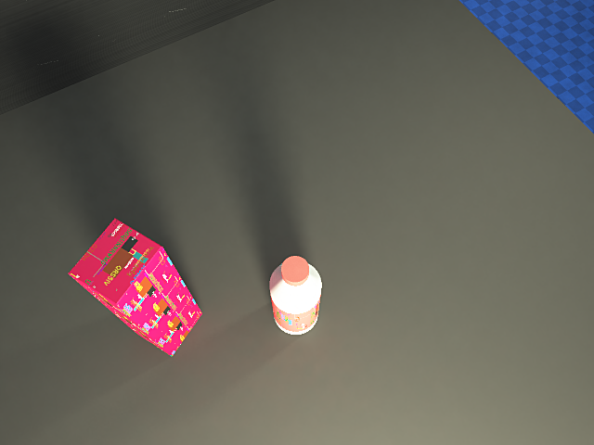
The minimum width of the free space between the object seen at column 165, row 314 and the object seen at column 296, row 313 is 9.6 cm.
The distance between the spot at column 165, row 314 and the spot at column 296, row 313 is 14.9 cm.
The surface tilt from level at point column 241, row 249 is 0 deg.
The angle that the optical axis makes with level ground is 64 deg.
